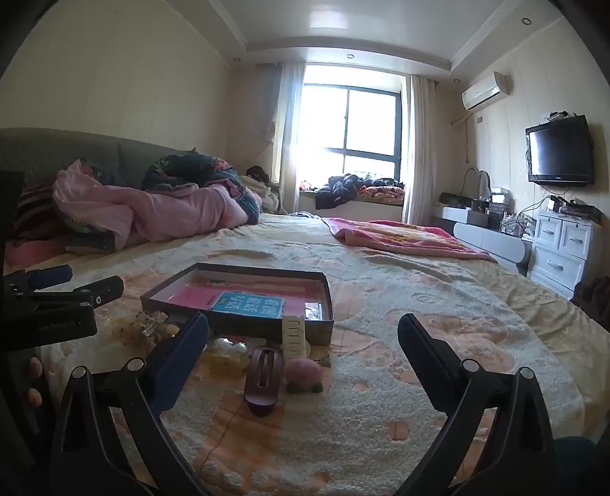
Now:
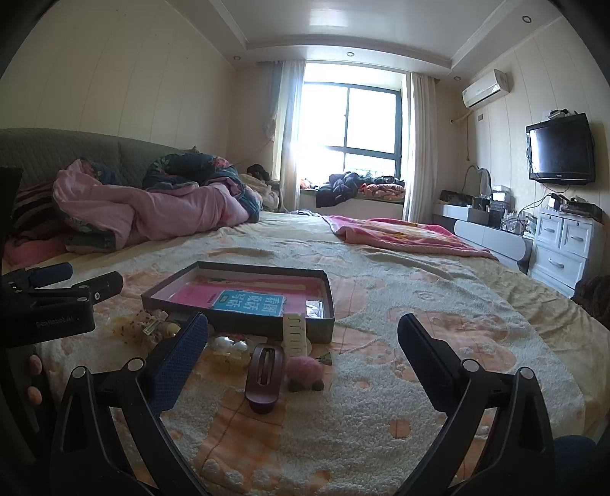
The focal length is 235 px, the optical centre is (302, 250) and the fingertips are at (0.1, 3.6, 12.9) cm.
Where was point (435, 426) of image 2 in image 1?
[433, 428]
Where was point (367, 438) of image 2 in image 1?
[366, 440]
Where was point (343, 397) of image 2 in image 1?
[342, 399]
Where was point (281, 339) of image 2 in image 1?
[280, 341]
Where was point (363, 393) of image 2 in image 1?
[362, 395]
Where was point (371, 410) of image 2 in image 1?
[370, 412]
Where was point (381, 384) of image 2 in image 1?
[380, 386]
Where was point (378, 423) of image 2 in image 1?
[376, 425]
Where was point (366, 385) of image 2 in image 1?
[365, 388]
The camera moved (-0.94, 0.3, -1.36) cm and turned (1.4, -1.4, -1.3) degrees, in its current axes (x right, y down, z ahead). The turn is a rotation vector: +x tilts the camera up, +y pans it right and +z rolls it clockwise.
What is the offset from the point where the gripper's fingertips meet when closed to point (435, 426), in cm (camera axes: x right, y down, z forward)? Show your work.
Match in image 1: (433, 428)
Lens distortion: too large to triangulate
Depth by eye ≈ 14.8 cm
Right of the camera ≈ 12.7 cm
Down from the camera ≈ 16.8 cm
Offset = (right, down, depth) - fingertips = (12.7, 16.8, 14.8) - (0.1, 3.6, 12.9) = (12.6, 13.2, 1.9) cm
Is that point where the fingertips would close? no
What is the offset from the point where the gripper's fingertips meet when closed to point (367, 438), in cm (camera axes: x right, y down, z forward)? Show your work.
Match in image 1: (366, 440)
Lens distortion: too large to triangulate
Depth by eye ≈ 15.0 cm
Right of the camera ≈ 5.7 cm
Down from the camera ≈ 16.4 cm
Offset = (right, down, depth) - fingertips = (5.7, 16.4, 15.0) - (0.1, 3.6, 12.9) = (5.6, 12.8, 2.1) cm
Is that point where the fingertips would close? no
